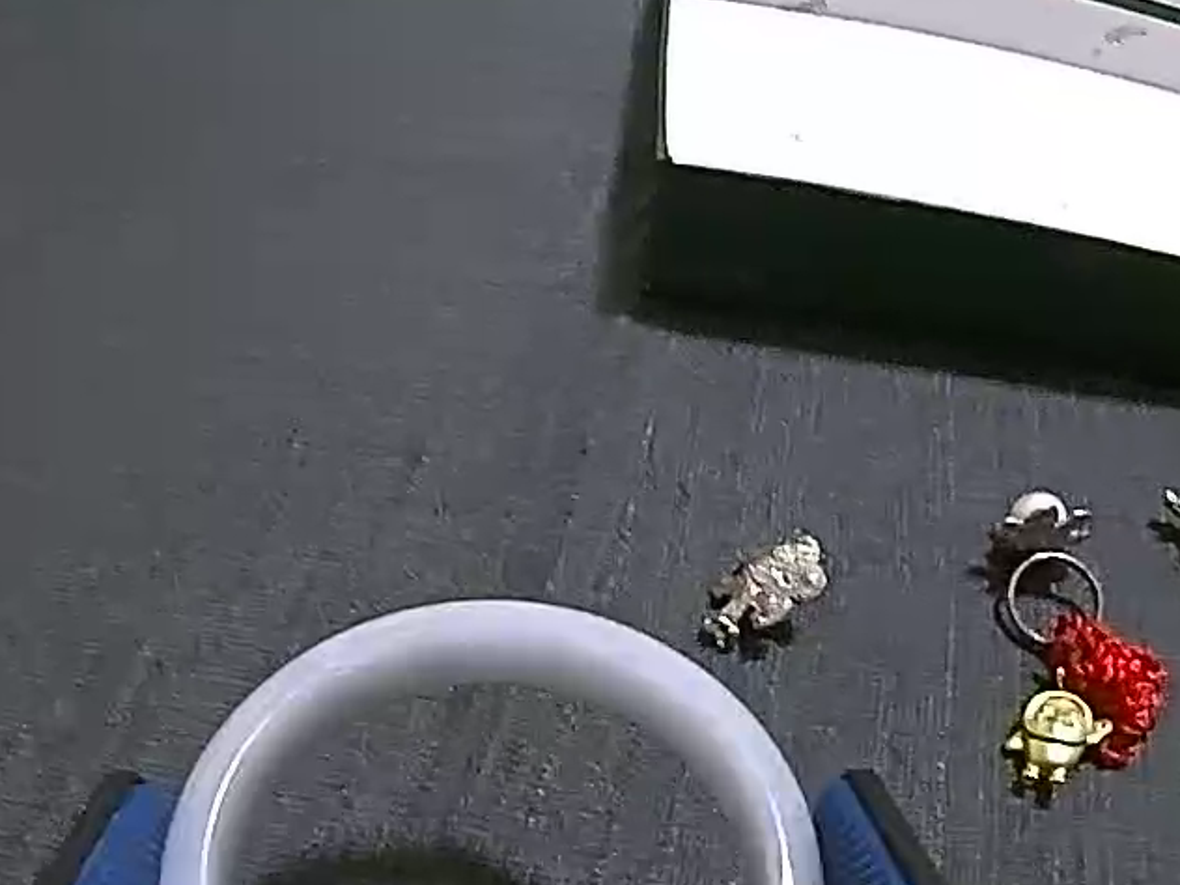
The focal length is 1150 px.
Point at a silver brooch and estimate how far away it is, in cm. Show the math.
Position in the image: (772, 583)
Endpoints: (703, 631), (823, 563)
Size in pixels = √((823 - 703)² + (631 - 563)²) = 138 px
Physical size ≈ 2.3 cm
Depth = focal length × physical size / size in pixels = 1150 × 2.3 / 138 = 19.2 cm
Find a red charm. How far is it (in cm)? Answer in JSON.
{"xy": [1124, 684], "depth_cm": 17.2}
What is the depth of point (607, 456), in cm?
21.8
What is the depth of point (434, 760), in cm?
17.0
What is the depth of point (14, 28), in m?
0.370
